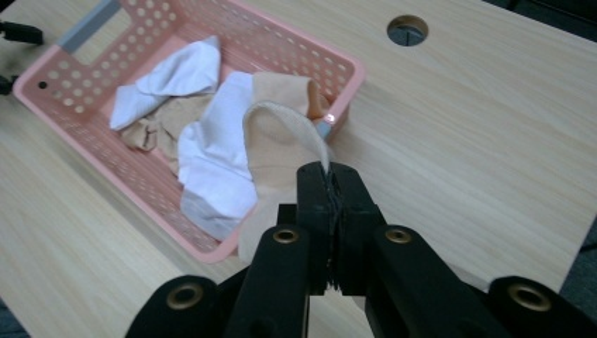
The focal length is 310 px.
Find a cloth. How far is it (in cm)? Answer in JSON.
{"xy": [185, 75], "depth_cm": 36.6}
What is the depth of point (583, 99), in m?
0.316
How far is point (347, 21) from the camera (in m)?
0.387
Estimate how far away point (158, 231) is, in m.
0.322
